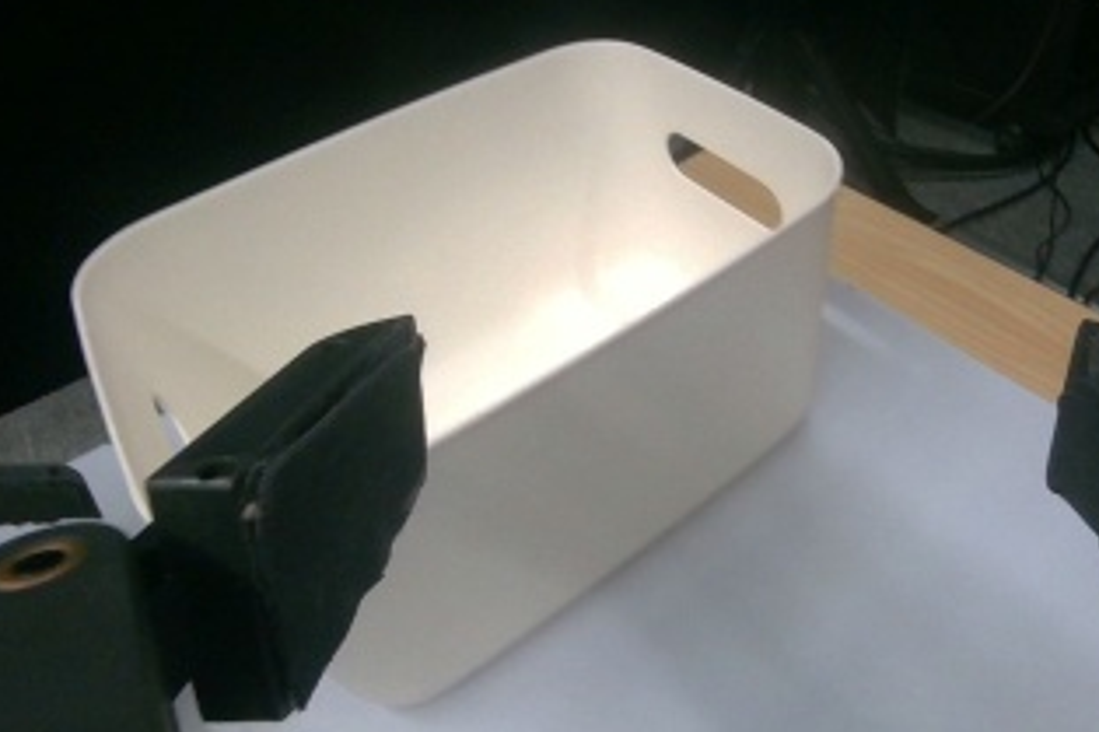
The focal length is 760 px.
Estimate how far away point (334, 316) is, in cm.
36.9
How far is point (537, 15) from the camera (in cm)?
130.3
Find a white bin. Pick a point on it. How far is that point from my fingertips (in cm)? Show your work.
Where the fingertips would meet: pixel (719, 376), depth ≈ 11.2 cm
White bin: pixel (498, 215), depth ≈ 40.1 cm
Forward = object depth - fingertip depth = 40.1 - 11.2 = 28.9 cm
Right of the fingertips ≈ -9.3 cm
Down from the fingertips ≈ -6.3 cm
Distance = sqrt(forward^2 + right^2 + down^2) = sqrt(28.9^2 + (-9.3)^2 + (-6.3)^2) = 31.0 cm
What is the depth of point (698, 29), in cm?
150.9
